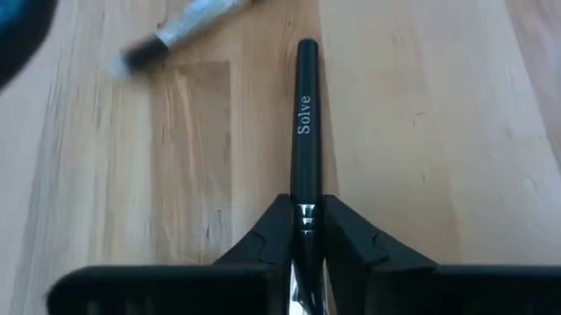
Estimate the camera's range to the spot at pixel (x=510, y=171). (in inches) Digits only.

4.1

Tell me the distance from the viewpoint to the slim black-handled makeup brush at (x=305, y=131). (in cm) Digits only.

10.1

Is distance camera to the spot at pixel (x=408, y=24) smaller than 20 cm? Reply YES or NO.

YES

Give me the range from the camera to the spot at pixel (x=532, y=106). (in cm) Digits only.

10.9

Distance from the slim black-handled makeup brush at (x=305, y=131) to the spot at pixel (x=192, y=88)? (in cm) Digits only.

5.3

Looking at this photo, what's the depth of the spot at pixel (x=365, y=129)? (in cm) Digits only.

11.1

